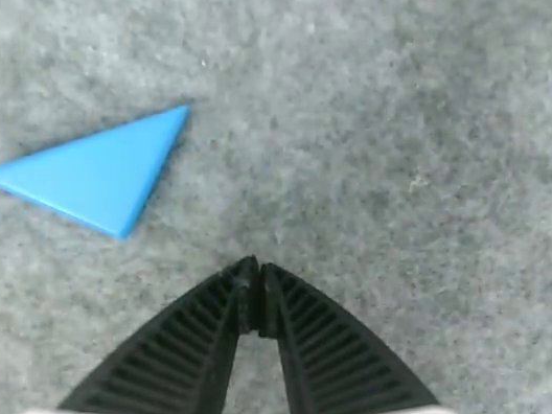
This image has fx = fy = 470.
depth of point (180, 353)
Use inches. 3.6 inches
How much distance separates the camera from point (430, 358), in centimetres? 13.1 centimetres
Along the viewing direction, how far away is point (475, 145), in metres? 0.122 metres
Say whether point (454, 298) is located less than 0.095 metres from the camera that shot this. No
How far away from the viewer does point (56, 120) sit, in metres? 0.112 metres
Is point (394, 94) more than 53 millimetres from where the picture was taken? Yes
